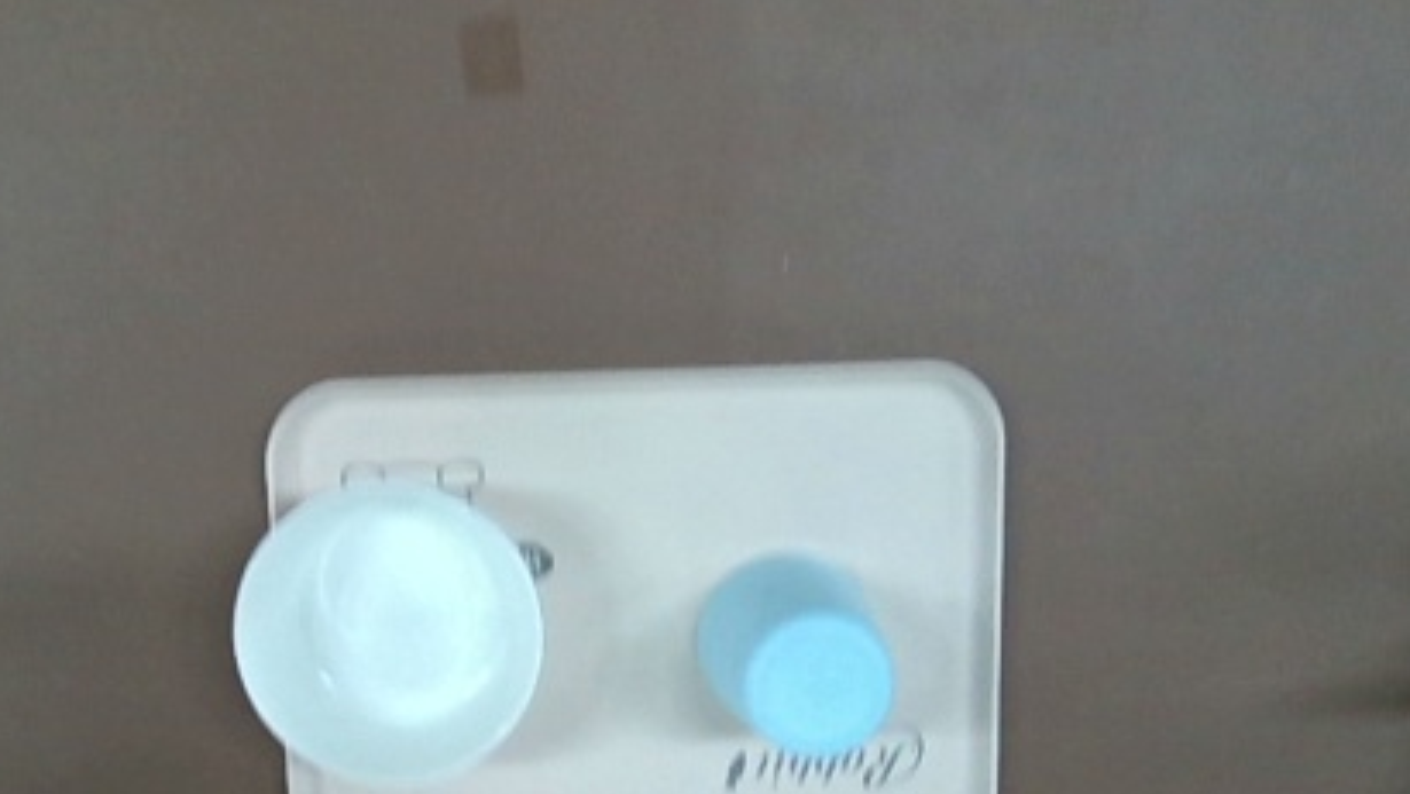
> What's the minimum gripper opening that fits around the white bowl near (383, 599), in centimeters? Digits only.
11.9
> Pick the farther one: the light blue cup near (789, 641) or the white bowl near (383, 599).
white bowl
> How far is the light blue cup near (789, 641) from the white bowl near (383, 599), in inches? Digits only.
6.8
